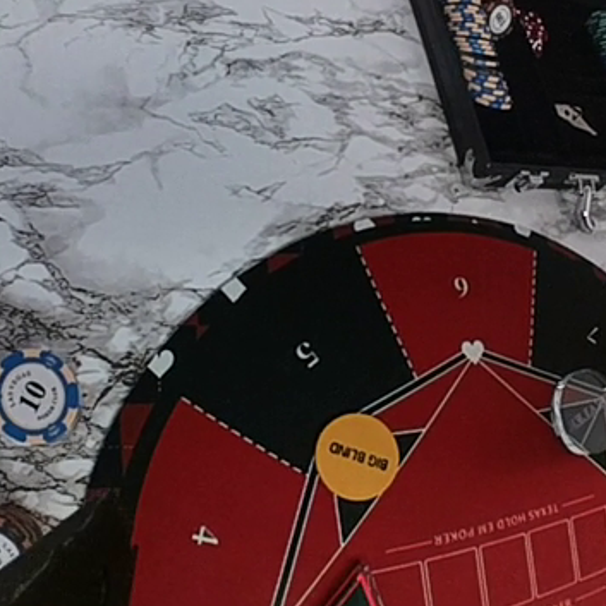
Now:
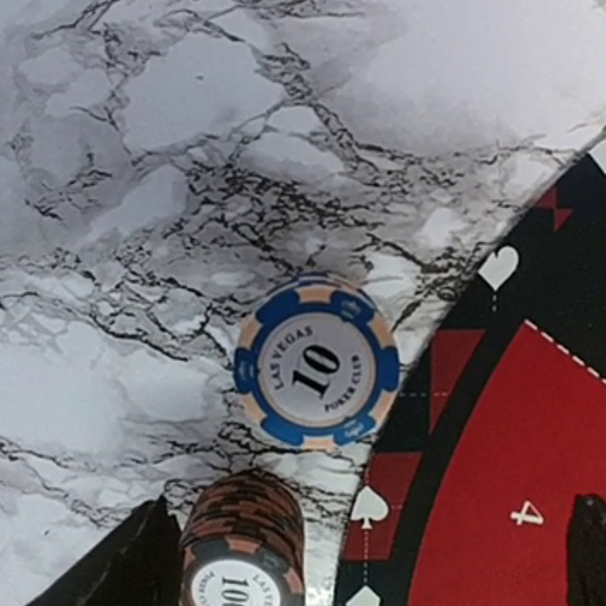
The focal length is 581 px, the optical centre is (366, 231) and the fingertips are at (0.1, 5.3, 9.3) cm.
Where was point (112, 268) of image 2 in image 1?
out of view
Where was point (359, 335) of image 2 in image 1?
[56, 375]
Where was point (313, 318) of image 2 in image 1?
[31, 366]
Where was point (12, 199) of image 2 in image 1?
out of view
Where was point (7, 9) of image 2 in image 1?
out of view
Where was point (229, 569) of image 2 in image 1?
out of view
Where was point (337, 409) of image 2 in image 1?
[44, 419]
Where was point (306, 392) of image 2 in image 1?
[27, 408]
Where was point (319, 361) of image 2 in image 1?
[34, 391]
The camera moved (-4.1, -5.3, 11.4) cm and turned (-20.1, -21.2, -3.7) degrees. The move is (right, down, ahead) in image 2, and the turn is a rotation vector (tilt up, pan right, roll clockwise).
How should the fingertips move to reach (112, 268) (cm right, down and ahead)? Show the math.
Match in image 1: out of view, so can't triangulate
Estimated depth ≈ 19.0 cm
Right of the camera ≈ -8.9 cm
Down from the camera ≈ 1.3 cm
Offset = (right, down, depth) - fingertips = (-8.9, 1.3, 19.0) - (0.1, 5.3, 9.3) = (-9.0, -4.0, 9.7) cm
Would the fingertips close on that exact spot? no
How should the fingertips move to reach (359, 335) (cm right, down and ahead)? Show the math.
Match in image 1: (56, 375)
Lens distortion: too large to triangulate
Estimated depth ≈ 13.6 cm
Right of the camera = (x - centre x) × depth / focal length = (359 - 366) × 13.6 / 581 = -0.2 cm
Down from the camera = (y - centre y) × depth / focal length = (335 - 231) × 13.6 / 581 = 2.4 cm
Offset = (right, down, depth) - fingertips = (-0.2, 2.4, 13.6) - (0.1, 5.3, 9.3) = (-0.3, -2.9, 4.3) cm
Would the fingertips close on that exact spot? no
